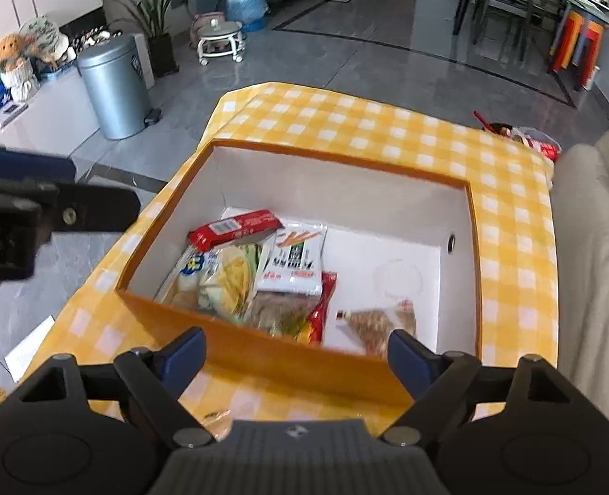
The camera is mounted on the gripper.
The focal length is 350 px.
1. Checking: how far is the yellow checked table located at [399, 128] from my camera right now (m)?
approximately 0.597 m
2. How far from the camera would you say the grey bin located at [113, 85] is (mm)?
approximately 1119 mm
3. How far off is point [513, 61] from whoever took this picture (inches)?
approximately 78.9 in
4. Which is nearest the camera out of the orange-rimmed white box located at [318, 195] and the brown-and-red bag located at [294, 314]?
the brown-and-red bag
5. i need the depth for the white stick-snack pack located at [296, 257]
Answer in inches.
approximately 15.0 in
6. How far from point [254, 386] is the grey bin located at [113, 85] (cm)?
approximately 128.3 cm
